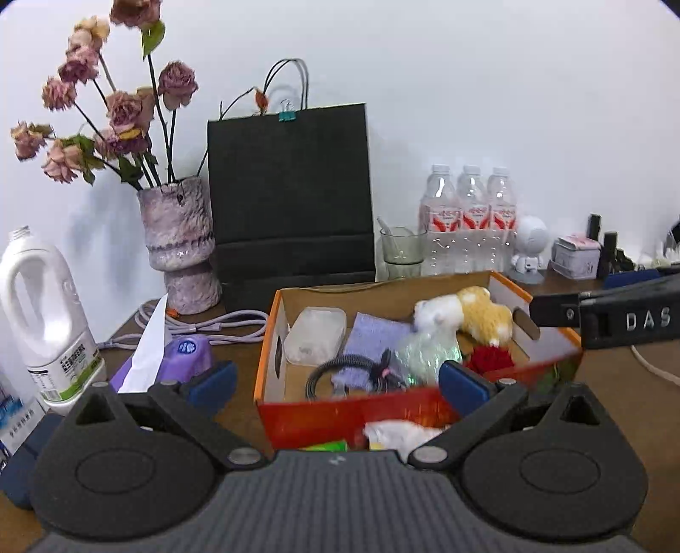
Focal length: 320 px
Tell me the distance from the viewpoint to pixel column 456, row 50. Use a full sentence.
The z-distance from the camera to pixel column 456, row 50 is 459 millimetres.
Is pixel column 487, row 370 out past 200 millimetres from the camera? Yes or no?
Yes
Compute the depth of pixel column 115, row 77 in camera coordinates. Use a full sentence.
The depth at pixel column 115, row 77 is 443 millimetres.
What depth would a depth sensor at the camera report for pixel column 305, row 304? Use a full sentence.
Pixel column 305, row 304 appears at a camera distance of 444 millimetres.
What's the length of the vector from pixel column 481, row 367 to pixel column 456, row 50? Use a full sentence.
The distance from pixel column 481, row 367 to pixel column 456, row 50 is 566 millimetres.
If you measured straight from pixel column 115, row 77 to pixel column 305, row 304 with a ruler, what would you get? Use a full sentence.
The direct distance between pixel column 115, row 77 and pixel column 305, row 304 works out to 643 millimetres.
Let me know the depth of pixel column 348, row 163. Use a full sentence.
From the viewpoint of this photo, pixel column 348, row 163 is 447 millimetres away.
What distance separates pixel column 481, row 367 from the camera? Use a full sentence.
From the lens, pixel column 481, row 367 is about 307 millimetres away.
